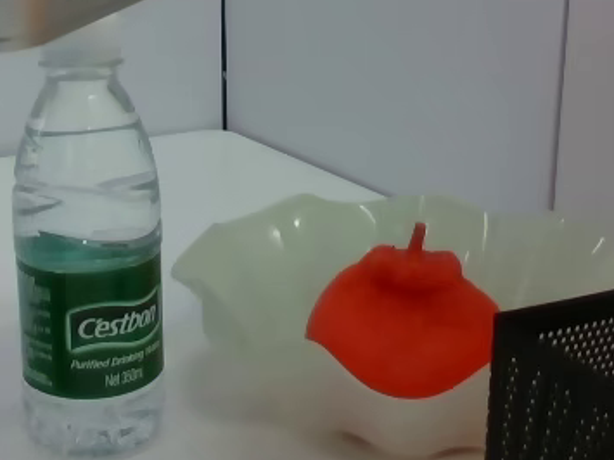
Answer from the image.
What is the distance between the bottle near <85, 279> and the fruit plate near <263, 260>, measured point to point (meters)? 0.155m.
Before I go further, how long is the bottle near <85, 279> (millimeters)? 159mm.
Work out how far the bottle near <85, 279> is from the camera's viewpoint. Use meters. 0.402m.
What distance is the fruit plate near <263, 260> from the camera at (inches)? 21.1in.
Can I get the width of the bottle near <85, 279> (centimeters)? 5.7cm.
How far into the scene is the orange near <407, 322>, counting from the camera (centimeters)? 42.8cm.
